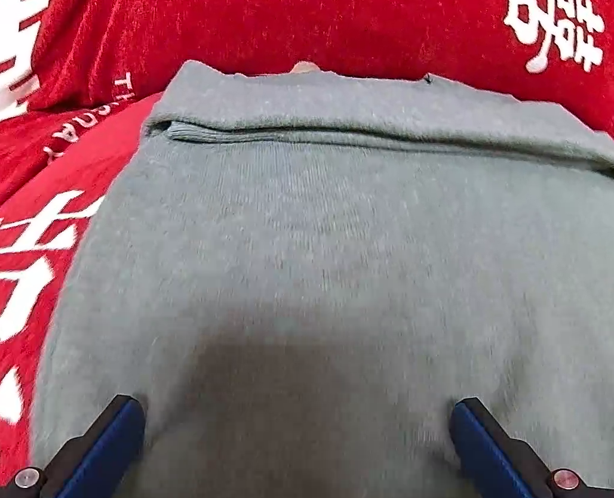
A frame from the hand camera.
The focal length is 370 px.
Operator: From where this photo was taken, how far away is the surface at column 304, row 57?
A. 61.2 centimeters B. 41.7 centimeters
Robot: B
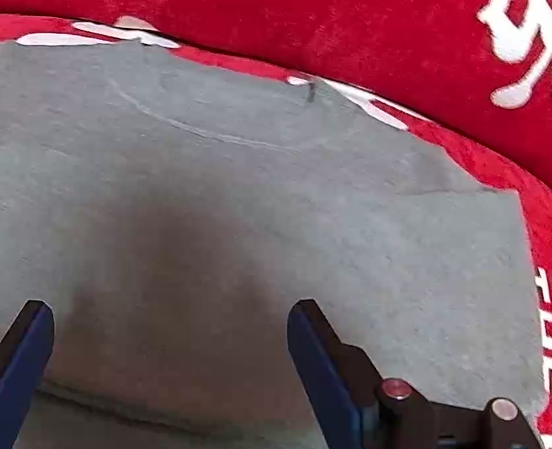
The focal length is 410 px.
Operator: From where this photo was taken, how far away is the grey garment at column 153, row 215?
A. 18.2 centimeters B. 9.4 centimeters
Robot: A
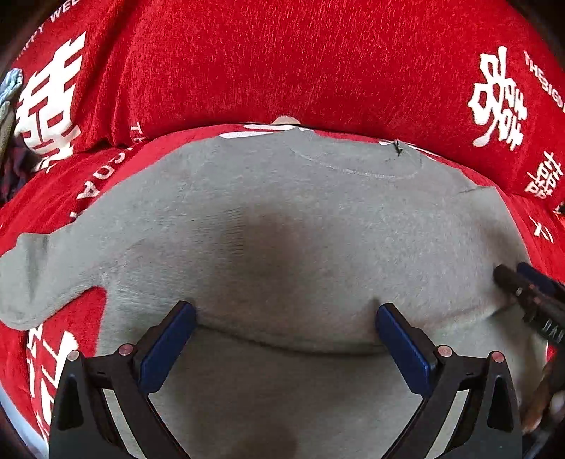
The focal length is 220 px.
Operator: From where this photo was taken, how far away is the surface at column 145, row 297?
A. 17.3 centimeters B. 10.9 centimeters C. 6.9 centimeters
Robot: B
